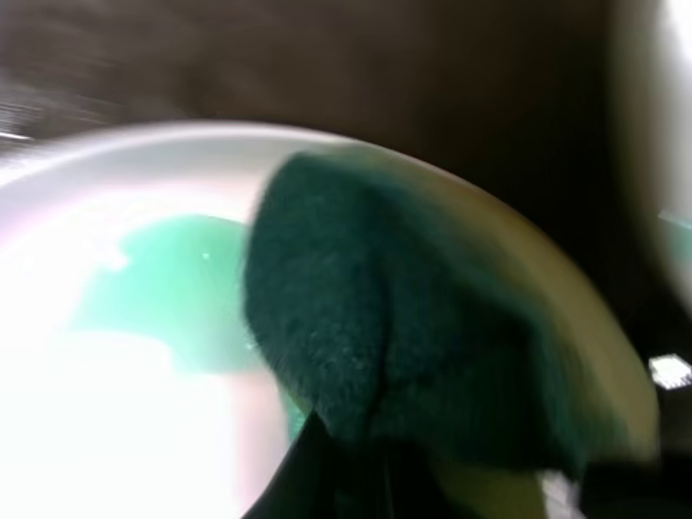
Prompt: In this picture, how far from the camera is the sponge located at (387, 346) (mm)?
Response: 87 mm

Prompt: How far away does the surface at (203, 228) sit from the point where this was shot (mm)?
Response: 102 mm

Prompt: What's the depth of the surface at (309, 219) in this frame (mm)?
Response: 92 mm

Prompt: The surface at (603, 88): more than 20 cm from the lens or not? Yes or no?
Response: no

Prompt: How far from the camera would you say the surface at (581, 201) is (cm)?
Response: 11.2 cm

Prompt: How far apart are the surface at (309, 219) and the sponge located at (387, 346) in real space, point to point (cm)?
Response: 2.9 cm

